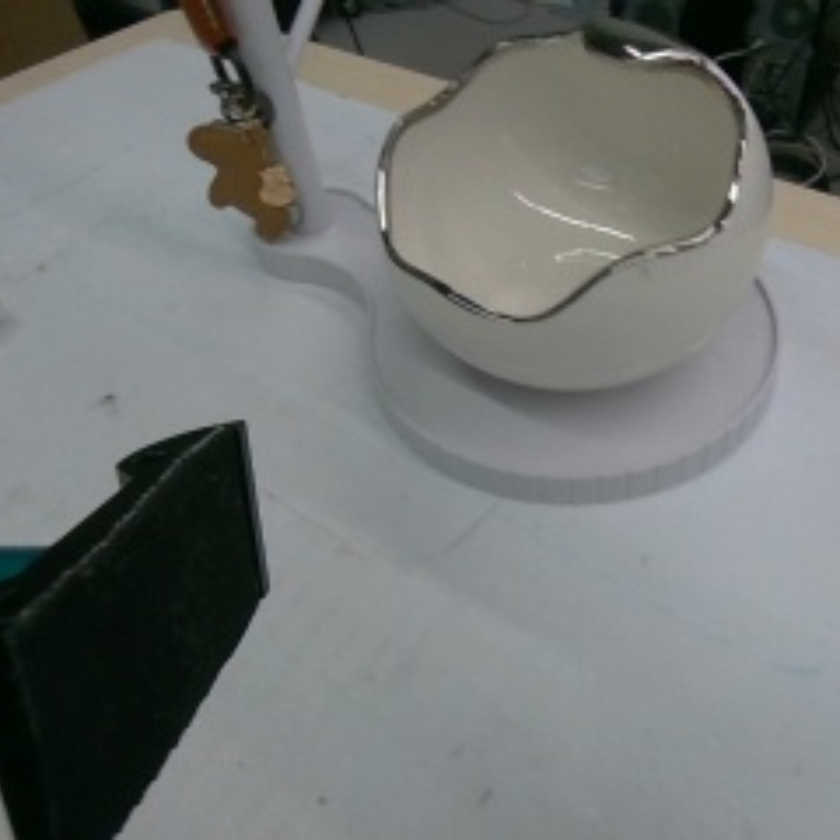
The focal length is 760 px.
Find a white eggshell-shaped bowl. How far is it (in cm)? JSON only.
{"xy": [572, 190], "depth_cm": 30.9}
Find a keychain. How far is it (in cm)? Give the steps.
Position in the image: (253, 187)
Endpoints: (189, 132), (270, 109)
Apparent span = sqrt((270 - 189)^2 + (132 - 109)^2) = 84 px
Actual span ≈ 3.6 cm
Distance = focal length * actual span / apparent span = 760 * 3.6 / 84 = 32.6 cm
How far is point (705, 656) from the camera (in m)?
0.230
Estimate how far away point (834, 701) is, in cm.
22.0
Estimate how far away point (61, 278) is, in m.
0.368
